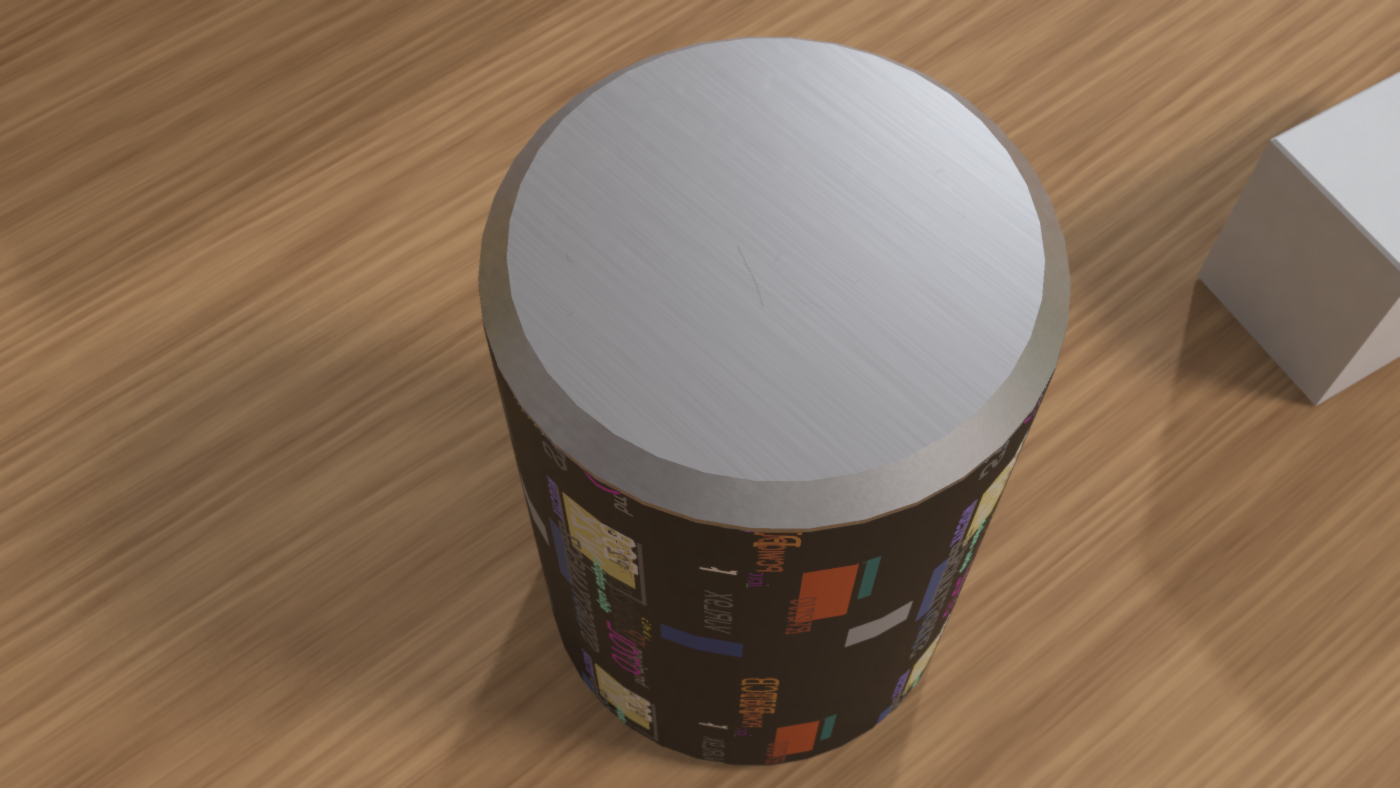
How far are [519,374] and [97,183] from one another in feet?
0.623

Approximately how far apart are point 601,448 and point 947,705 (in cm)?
12.2

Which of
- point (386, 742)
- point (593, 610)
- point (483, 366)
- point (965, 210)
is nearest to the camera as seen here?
point (965, 210)

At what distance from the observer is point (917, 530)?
0.175 m

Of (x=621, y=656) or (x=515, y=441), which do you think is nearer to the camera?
(x=515, y=441)

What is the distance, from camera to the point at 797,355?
6.74 inches

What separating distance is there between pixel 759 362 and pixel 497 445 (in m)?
0.128

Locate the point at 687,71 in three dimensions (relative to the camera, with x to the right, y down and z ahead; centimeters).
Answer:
(-0.2, -4.3, 19.2)

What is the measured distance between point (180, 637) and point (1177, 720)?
183 millimetres

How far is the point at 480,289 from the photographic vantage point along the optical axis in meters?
0.180

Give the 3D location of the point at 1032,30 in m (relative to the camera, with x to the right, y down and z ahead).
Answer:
(0.078, -0.086, 0.342)

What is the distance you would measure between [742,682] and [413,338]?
122 millimetres

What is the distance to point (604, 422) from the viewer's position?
16.7 centimetres

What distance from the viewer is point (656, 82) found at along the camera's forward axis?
0.191 meters

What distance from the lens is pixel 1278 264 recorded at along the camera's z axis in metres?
0.283

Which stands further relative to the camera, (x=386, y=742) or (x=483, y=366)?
(x=483, y=366)

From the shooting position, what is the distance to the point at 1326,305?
0.276 m

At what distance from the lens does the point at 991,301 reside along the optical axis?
17.5 cm

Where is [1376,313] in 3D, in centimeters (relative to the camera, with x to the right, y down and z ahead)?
(12.3, -1.5, 26.5)

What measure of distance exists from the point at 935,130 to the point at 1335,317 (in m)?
0.127

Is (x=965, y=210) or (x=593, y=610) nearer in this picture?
(x=965, y=210)

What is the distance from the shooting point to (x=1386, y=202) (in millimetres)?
261

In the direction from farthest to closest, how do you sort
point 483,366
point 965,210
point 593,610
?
point 483,366 → point 593,610 → point 965,210
